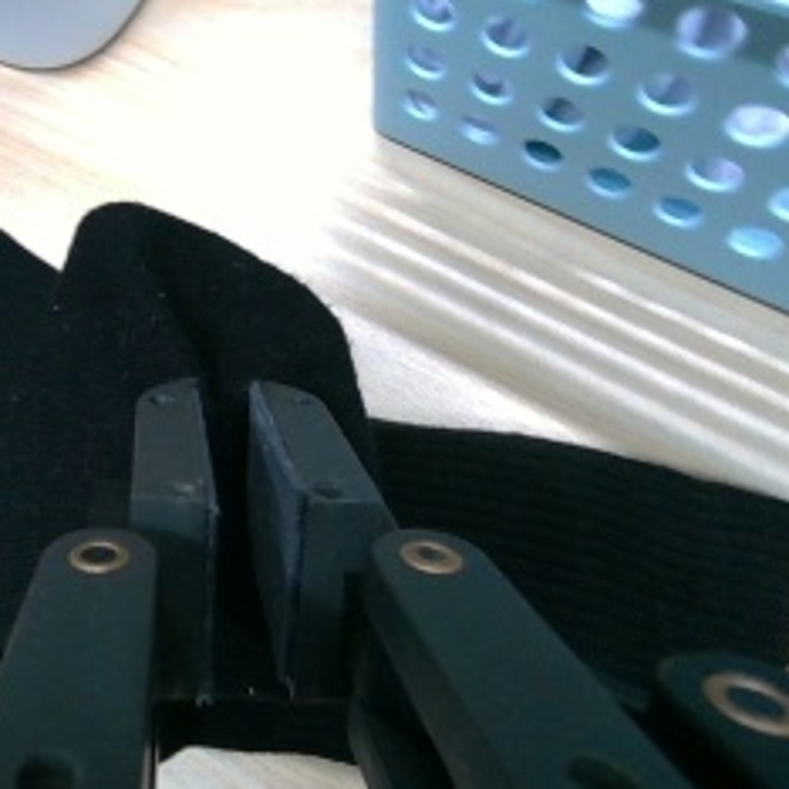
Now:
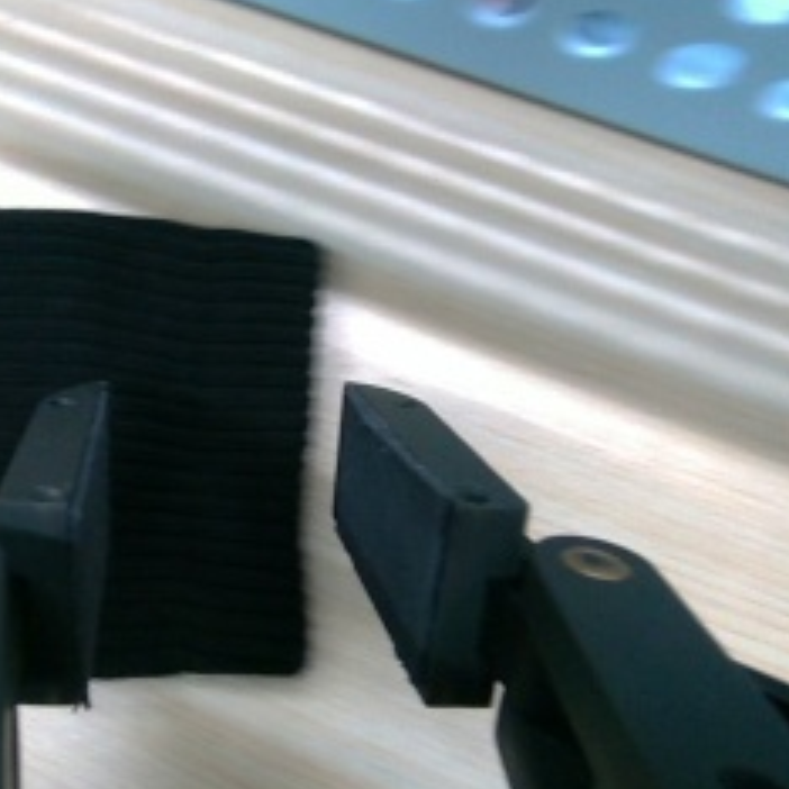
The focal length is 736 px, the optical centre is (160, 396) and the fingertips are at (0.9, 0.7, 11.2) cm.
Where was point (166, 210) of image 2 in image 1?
[658, 454]
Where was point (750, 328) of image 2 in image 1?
out of view
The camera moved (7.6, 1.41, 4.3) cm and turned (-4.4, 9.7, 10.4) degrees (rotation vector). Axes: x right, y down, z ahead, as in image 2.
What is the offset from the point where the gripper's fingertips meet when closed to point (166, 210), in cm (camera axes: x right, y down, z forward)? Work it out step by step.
Match in image 1: (658, 454)
Lens distortion: small
Without the rotation = (658, 454) rotated by (4.4, -9.7, -10.4) degrees = (492, 323)
Shift in x = 492 - 166 = 326 px
Pixels from centre = 492 - 160 = 332 px
Depth = (focal length × move right - pixels from centre × move ahead) / shift = (736 × 7.6 - 332 × 4.3) / 326 = (5593.6 - 1427.6) / 326 = 4166 / 326 = 12.8 cm
Right of the camera = (x - centre x) × depth / focal length = (166 - 160) × 12.8 / 736 = 0.1 cm
Down from the camera = (y - centre y) × depth / focal length = (210 - 396) × 12.8 / 736 = -3.2 cm
Offset = (right, down, depth) - fingertips = (0.1, -3.2, 12.8) - (0.9, 0.7, 11.2) = (-0.8, -3.9, 1.6) cm
Would closing now pinch that exact spot? no
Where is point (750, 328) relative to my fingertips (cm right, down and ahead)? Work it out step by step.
Match in image 1: out of view, so can't triangulate
Depth by eye ≈ 12.3 cm
Right of the camera = (x - centre x) × depth / focal length = (750 - 160) × 12.3 / 736 = 9.9 cm
Down from the camera = (y - centre y) × depth / focal length = (328 - 396) × 12.3 / 736 = -1.1 cm
Offset = (right, down, depth) - fingertips = (9.9, -1.1, 12.3) - (0.9, 0.7, 11.2) = (9.0, -1.8, 1.1) cm
Would closing now pinch that exact spot? no
